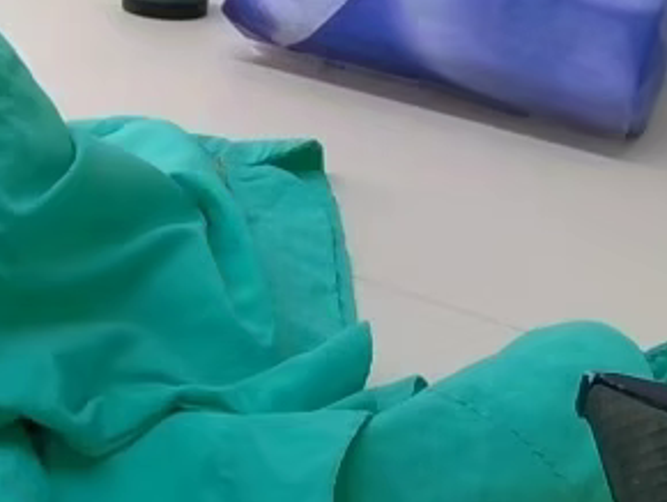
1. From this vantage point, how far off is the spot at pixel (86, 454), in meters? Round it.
Roughly 0.20m.
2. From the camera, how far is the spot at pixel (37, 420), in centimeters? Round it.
The camera is 20cm from the spot at pixel (37, 420).
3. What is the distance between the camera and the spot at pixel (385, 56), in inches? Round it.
It's roughly 23in from the lens.
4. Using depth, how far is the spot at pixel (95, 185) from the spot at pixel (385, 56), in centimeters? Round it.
It's about 38cm.
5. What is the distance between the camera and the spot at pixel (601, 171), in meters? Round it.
It's roughly 0.53m from the lens.
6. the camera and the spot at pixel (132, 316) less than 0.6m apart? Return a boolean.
true
